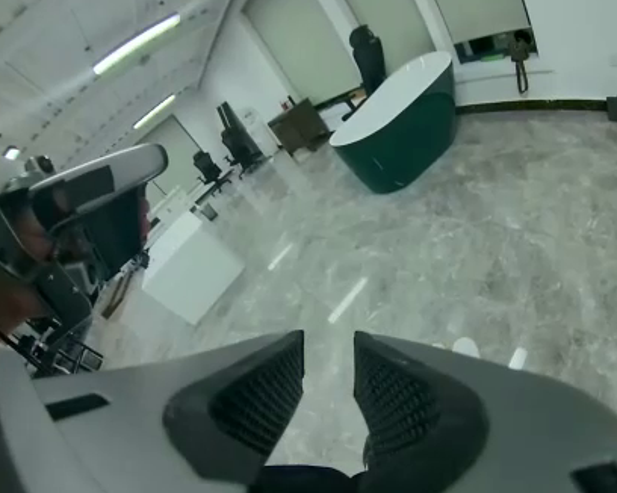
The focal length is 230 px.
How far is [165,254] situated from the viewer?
1.790 metres

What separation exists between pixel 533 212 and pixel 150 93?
19.237ft

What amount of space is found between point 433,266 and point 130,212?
44.79 inches

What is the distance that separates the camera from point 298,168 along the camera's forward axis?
3.208 m

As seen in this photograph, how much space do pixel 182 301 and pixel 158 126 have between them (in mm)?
5663

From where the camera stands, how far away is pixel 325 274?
4.671 feet

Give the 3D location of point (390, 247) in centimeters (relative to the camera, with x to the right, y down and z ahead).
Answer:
(47.3, 1.0, 125.9)

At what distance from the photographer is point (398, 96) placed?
5.280 feet

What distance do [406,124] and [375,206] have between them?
1.993 feet

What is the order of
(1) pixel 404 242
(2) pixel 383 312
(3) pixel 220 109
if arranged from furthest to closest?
1. (3) pixel 220 109
2. (1) pixel 404 242
3. (2) pixel 383 312

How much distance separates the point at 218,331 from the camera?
166.1 cm

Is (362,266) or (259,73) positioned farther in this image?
(259,73)

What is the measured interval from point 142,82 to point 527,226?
535.0 centimetres

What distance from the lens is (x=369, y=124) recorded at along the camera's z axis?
5.392ft

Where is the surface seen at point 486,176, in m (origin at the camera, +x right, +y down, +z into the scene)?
(1.097, -0.417, 1.122)

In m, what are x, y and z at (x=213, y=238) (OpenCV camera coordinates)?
(-0.777, -0.059, 1.824)

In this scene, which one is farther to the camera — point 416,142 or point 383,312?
point 416,142

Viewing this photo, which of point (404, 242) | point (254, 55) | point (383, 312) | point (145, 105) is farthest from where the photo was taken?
point (145, 105)

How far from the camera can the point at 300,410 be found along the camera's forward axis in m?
0.929

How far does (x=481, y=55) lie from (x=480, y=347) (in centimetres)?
243.3

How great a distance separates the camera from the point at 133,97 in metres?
3.213

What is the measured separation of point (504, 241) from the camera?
0.842 metres

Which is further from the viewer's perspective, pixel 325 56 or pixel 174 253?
pixel 325 56
